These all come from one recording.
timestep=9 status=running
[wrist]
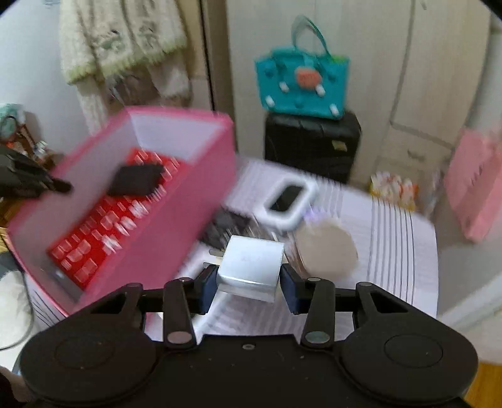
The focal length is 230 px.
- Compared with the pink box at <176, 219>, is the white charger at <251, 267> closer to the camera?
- Yes
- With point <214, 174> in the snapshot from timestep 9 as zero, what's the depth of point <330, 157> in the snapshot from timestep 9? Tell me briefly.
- Just about 532 millimeters.
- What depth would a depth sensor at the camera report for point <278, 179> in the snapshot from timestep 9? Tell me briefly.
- Maybe 378 millimeters.
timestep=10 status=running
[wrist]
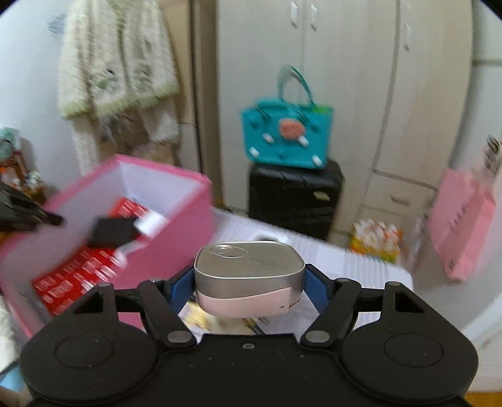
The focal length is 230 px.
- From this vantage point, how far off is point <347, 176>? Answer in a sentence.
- Its depth is about 980 millimeters.
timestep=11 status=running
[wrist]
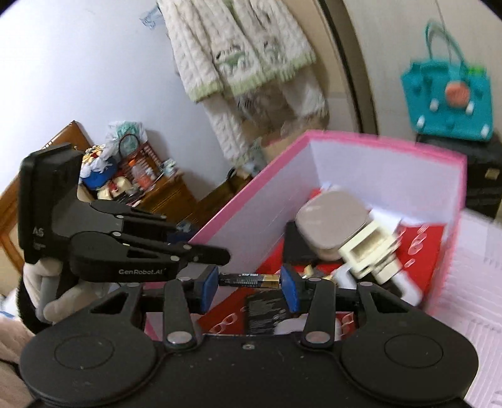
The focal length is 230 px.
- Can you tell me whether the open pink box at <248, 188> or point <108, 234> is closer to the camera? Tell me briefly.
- Point <108, 234>.
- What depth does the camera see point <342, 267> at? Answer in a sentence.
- It's about 238 millimeters away.
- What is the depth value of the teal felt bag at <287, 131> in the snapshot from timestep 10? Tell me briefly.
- 740 millimeters, roughly.
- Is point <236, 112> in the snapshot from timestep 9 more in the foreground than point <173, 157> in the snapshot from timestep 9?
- No
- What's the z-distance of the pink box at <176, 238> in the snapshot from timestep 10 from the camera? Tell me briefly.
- About 271 millimeters from the camera.
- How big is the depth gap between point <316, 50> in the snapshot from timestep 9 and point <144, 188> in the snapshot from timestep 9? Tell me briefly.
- About 375 millimeters.
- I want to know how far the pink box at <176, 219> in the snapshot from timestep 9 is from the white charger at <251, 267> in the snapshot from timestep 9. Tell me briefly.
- Just about 133 millimeters.
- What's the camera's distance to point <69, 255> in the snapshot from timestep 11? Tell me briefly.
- 130 millimeters or so.
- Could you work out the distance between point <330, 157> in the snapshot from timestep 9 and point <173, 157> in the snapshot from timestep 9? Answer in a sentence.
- I get 626 millimeters.
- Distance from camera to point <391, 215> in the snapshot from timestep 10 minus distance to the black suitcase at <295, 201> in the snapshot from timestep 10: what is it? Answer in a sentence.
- My estimate is 140 millimeters.
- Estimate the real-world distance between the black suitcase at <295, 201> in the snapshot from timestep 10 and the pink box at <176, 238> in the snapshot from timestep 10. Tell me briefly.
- Straight line: 658 millimeters.
